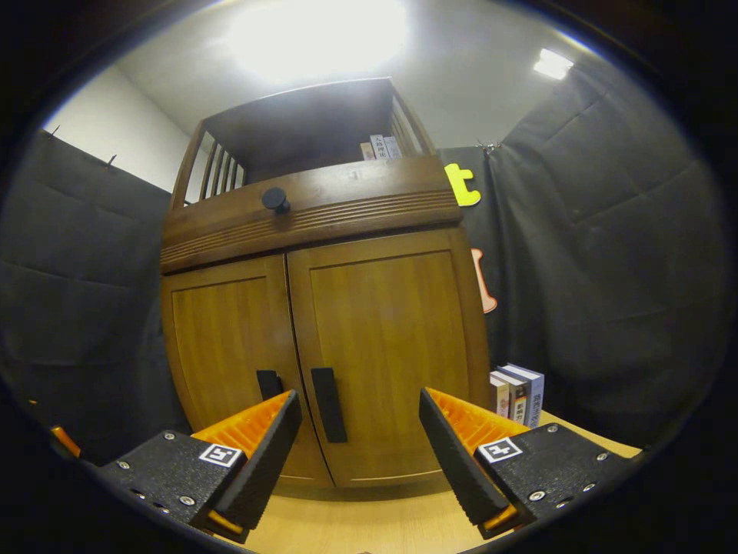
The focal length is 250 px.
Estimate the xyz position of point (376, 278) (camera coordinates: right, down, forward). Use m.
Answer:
(0.011, 0.003, 0.358)

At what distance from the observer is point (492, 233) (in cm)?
101.7

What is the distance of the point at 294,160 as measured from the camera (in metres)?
0.804

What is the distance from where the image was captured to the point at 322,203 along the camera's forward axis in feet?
1.226

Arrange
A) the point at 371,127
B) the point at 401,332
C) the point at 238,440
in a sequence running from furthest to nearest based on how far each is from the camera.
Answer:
1. the point at 371,127
2. the point at 401,332
3. the point at 238,440

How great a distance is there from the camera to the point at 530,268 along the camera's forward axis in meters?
0.855

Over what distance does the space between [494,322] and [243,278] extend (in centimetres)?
100.3

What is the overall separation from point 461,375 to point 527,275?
2.501 feet

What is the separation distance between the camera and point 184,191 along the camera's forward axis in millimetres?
430

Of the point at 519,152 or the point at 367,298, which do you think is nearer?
the point at 367,298

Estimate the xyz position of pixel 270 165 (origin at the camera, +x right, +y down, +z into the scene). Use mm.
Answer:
(-371, -490, 808)

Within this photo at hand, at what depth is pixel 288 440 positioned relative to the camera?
0.105m

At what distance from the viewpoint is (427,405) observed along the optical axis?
126mm

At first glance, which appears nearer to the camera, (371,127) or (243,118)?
(243,118)

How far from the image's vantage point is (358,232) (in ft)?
1.193

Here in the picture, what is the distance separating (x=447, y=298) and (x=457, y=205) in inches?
6.74

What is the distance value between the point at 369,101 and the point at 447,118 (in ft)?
3.007

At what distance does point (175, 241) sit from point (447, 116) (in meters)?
1.600

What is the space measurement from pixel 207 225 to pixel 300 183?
192 mm

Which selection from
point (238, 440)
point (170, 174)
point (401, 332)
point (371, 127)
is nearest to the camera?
point (238, 440)

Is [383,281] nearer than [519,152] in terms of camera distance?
Yes

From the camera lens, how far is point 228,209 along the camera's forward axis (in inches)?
14.71

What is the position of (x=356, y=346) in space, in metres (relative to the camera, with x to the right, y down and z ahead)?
(-0.018, 0.115, 0.344)
